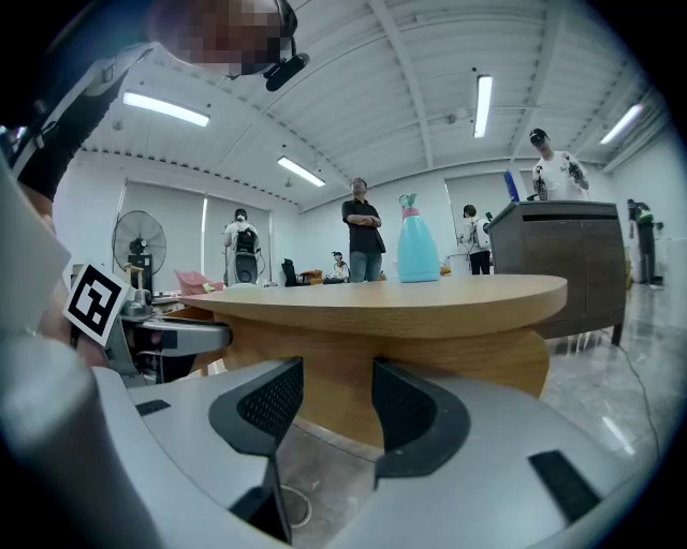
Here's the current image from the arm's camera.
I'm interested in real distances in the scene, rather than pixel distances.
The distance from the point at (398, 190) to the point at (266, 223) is three hundred thirty centimetres.
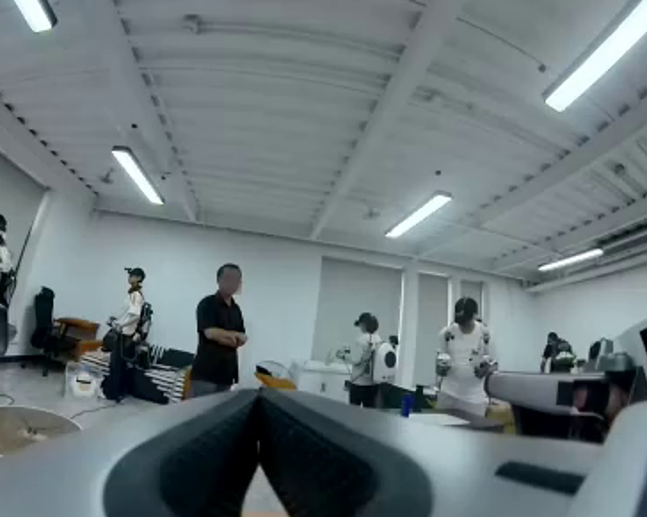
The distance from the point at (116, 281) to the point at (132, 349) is one hundred forty-two centimetres.
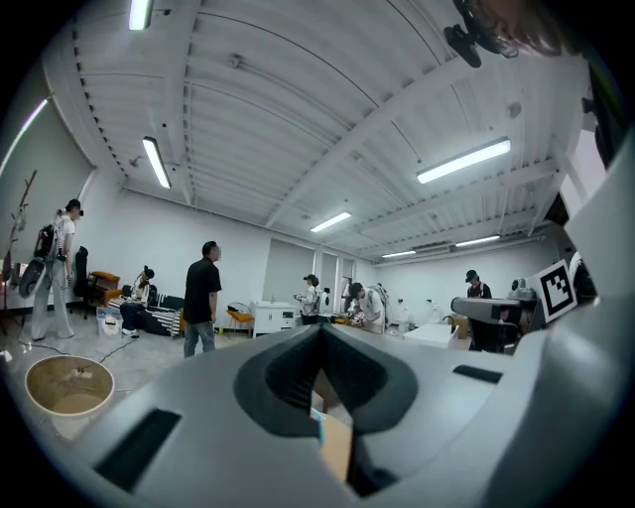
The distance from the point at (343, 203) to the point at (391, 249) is two hundred seventy-one centimetres.
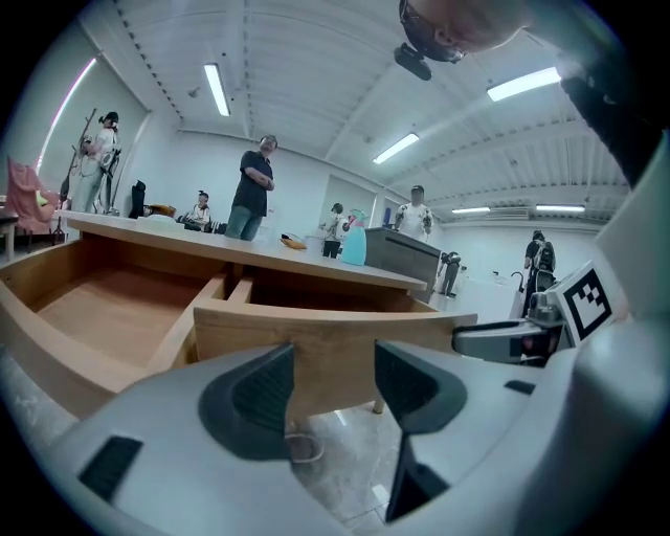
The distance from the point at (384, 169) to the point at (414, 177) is seventy-six centimetres.
